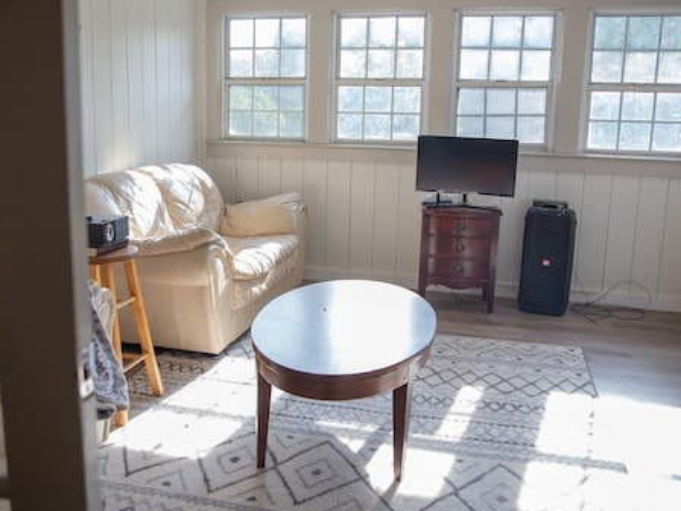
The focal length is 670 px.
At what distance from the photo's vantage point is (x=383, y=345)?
8.17ft

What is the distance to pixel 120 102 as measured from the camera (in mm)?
4096

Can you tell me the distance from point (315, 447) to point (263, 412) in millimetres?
328

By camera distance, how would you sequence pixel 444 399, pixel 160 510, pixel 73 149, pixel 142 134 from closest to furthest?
pixel 73 149
pixel 160 510
pixel 444 399
pixel 142 134

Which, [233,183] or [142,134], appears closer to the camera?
[142,134]

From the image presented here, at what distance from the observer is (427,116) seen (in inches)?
191

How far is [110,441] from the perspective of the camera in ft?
8.74

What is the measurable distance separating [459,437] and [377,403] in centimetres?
44

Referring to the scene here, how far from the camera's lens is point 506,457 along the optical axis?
2.68 m

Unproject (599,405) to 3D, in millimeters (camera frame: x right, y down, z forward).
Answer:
(1203, 696, 3200)

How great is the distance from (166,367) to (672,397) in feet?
8.21

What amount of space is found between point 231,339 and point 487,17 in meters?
2.87

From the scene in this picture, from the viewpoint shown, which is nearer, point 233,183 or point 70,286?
point 70,286

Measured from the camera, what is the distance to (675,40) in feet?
14.9

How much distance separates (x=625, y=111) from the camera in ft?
15.3

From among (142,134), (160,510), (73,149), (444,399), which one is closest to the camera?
(73,149)

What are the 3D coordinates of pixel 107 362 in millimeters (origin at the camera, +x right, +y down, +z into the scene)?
(-861, 395, 2427)

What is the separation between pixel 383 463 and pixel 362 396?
45 cm

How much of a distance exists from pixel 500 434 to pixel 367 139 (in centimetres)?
274

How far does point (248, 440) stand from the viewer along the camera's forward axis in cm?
273

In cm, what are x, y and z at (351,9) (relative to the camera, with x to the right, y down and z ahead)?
(8, -177, 478)

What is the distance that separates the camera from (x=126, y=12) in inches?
161

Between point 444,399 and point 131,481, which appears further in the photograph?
point 444,399
